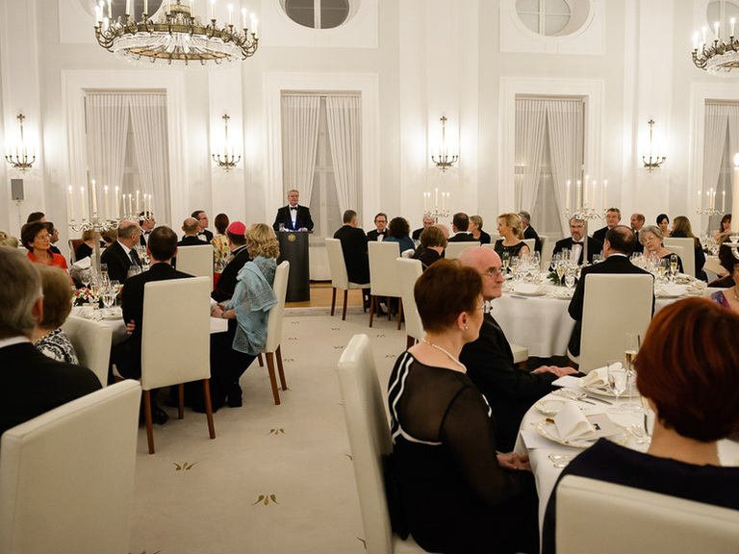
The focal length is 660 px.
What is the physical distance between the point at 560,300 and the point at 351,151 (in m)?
7.33

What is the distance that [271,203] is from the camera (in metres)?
11.5

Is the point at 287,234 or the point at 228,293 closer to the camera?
the point at 228,293

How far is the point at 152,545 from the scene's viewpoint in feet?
10.7

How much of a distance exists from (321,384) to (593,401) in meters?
3.59

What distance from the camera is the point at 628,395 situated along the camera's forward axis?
259cm

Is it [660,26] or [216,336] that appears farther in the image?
[660,26]

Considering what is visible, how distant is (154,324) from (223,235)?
550cm

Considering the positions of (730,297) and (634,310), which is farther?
(634,310)

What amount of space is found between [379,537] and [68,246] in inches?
425

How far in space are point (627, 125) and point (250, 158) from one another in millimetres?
6868

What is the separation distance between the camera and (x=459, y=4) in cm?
1131

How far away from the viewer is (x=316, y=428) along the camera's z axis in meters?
4.83

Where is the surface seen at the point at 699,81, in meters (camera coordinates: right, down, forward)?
(6.11, -3.63, 11.95)

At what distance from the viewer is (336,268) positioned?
348 inches

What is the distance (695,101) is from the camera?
12.0 metres

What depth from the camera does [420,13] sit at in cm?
1133

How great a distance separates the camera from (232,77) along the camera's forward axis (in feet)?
36.0

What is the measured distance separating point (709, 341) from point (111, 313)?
4.37m

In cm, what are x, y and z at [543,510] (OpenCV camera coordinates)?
(52, 70, 198)

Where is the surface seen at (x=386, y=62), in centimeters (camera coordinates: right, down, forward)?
(30, -374, 1143)

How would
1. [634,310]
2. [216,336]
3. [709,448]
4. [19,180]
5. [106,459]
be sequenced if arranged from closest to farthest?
[709,448] → [106,459] → [634,310] → [216,336] → [19,180]

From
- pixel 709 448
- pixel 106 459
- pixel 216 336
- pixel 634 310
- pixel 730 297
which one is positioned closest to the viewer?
pixel 709 448
